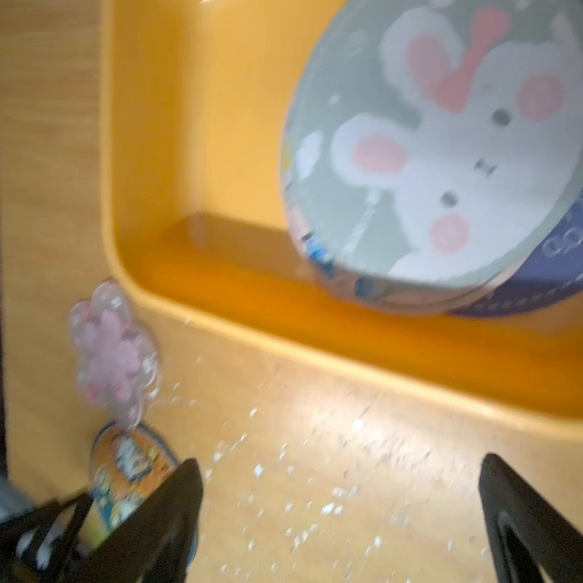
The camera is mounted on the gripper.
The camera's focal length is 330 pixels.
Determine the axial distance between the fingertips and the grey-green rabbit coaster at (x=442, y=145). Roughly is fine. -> About 0.14 meters, forward only.
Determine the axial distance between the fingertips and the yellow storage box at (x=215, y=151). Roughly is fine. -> About 0.24 meters, forward only.
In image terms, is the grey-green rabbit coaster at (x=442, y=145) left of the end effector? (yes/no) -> No
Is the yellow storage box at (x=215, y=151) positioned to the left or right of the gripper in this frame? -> That's left.
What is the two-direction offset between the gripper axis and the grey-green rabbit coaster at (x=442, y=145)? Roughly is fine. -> You'd move 0.06 meters right and 0.07 meters up.
